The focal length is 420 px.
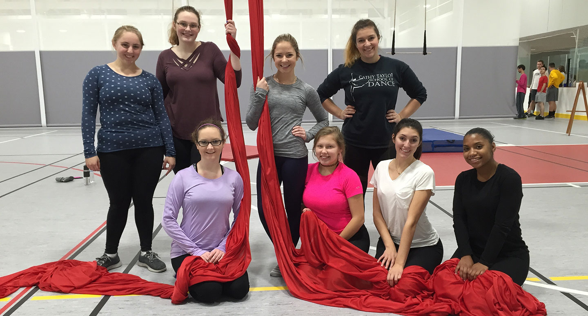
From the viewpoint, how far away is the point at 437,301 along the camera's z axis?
1.88 metres

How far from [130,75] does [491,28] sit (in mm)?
9797

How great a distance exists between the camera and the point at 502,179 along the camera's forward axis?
6.34 feet

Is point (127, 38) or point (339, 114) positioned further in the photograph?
point (339, 114)

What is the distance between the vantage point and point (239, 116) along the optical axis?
7.54 feet

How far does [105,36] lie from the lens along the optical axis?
9500 mm

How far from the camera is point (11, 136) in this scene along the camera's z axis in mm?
8625

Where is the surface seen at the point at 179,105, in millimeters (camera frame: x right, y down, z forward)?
(-652, -301, 2396)

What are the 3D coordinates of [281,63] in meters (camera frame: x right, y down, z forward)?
(-0.06, -0.49, 2.17)

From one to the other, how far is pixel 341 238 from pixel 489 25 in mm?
9628

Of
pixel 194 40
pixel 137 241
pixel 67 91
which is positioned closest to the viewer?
pixel 194 40

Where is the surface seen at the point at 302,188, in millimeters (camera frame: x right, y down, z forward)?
(45, 164, 2271)

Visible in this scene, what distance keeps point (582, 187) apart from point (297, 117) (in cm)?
334

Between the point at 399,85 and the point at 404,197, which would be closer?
the point at 404,197

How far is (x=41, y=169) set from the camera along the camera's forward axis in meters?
5.24

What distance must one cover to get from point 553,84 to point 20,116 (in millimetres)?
12696

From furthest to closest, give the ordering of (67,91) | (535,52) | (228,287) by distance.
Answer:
(535,52), (67,91), (228,287)

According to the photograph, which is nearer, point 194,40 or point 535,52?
point 194,40

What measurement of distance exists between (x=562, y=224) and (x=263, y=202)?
7.50ft

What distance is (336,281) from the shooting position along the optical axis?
2.05 metres

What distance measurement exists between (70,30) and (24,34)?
1.05 m

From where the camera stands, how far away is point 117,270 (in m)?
2.37

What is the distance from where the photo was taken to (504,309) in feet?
5.65
